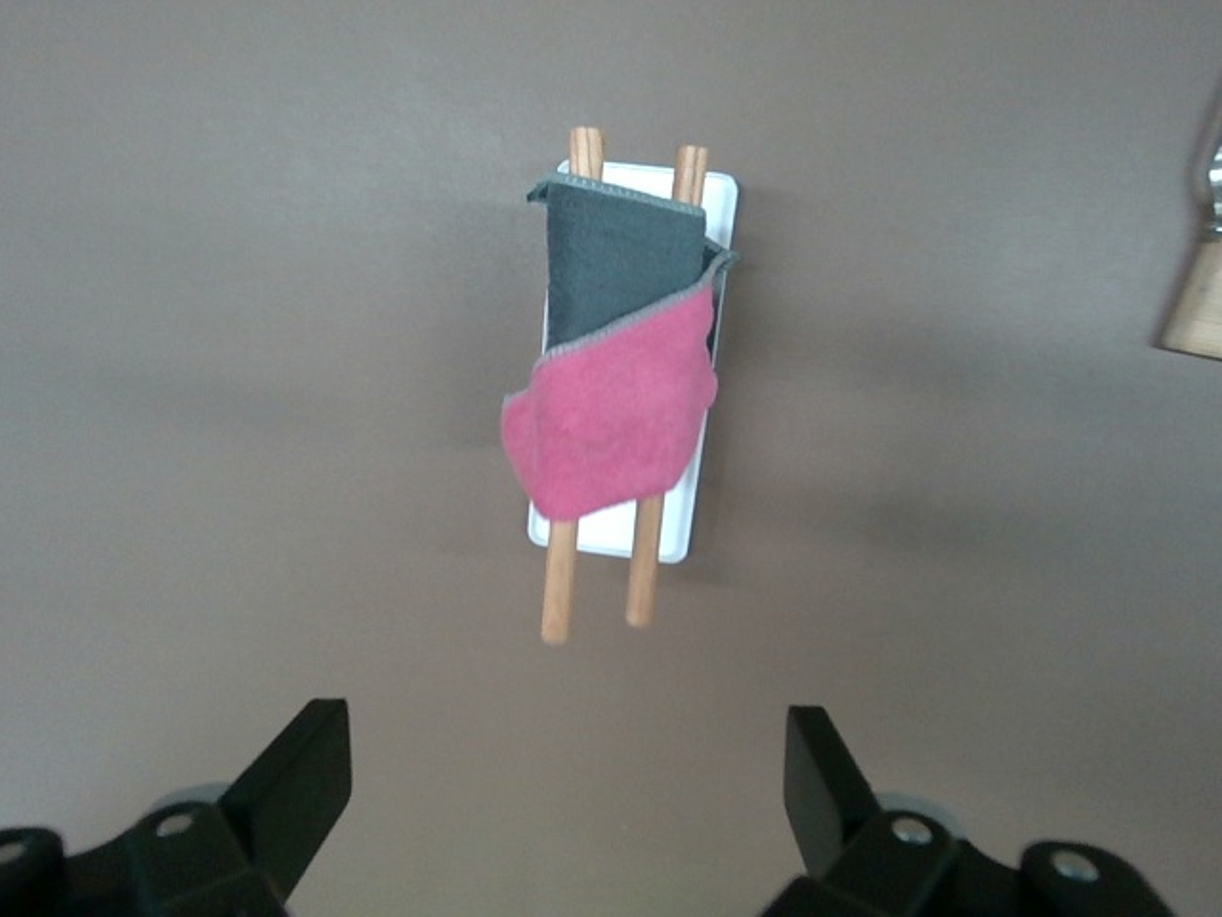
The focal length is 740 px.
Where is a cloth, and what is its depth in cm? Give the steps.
Location: (600, 434)
Edge pixels: (596, 509), (636, 191)
Span in pixels = √((636 − 596)² + (509 − 191)²) = 321 px
Actual span ≈ 14.7 cm
Distance from the camera = focal length × actual span ÷ span in pixels = 740 × 14.7 ÷ 321 = 33.9 cm
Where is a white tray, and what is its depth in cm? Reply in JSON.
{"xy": [604, 533], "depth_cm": 46.3}
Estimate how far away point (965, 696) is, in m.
0.50
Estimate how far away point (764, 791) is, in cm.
53.6
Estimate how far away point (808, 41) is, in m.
0.41
